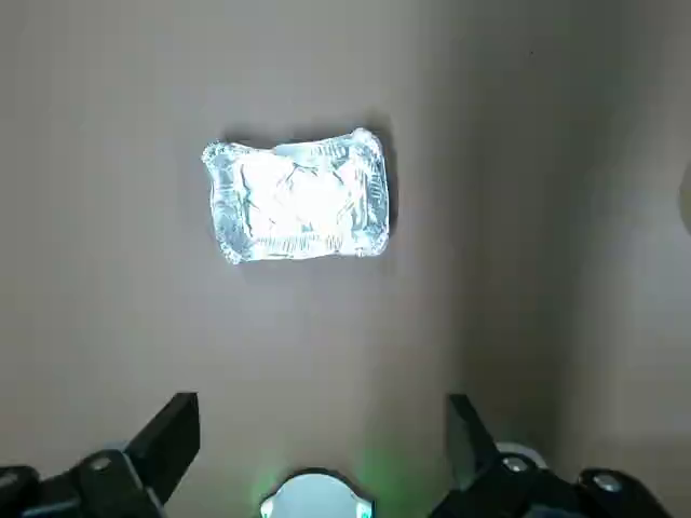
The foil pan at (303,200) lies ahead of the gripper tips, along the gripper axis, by forty-one centimetres.
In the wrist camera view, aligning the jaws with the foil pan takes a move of six centimetres left and eight centimetres up.
